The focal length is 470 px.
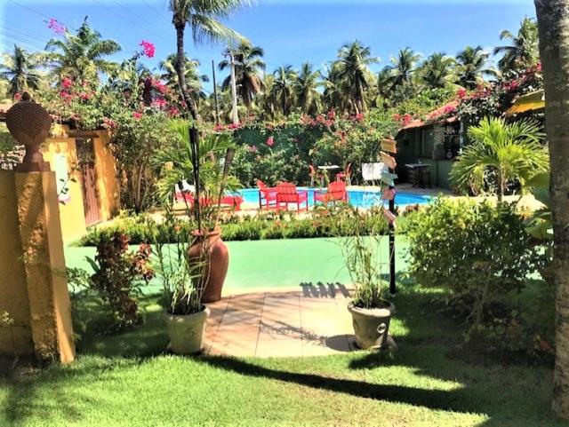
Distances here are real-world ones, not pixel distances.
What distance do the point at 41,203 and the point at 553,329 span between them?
4.02m

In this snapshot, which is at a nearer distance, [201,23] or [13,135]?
[13,135]

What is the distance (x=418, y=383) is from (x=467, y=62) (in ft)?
149

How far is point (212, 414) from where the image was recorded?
309cm

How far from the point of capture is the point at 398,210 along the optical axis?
34.6 ft

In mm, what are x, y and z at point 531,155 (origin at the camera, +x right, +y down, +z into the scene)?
(2364, -554, 4539)

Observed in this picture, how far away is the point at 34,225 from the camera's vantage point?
3.74 meters

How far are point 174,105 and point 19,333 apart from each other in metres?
11.4

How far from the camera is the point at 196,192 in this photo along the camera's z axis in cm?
489

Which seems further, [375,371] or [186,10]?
[186,10]

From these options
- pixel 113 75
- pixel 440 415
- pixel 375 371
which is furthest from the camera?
pixel 113 75

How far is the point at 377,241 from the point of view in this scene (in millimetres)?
4262

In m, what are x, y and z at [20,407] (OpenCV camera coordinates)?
(-1.82, 1.34, 3.27)

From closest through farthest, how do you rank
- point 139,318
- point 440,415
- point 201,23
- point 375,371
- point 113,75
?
point 440,415 < point 375,371 < point 139,318 < point 113,75 < point 201,23

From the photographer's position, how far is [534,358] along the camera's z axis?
368 centimetres

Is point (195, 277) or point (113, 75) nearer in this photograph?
point (195, 277)

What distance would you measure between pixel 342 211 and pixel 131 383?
2466 millimetres

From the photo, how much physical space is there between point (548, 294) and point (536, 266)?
1.46 feet

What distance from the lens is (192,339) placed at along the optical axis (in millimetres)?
4047

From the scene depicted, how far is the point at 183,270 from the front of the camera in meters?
4.18

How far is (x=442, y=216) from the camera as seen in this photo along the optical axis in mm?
4434

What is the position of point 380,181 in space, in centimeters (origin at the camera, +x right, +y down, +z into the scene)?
(101, -34, 498)

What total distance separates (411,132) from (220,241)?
17.9 metres
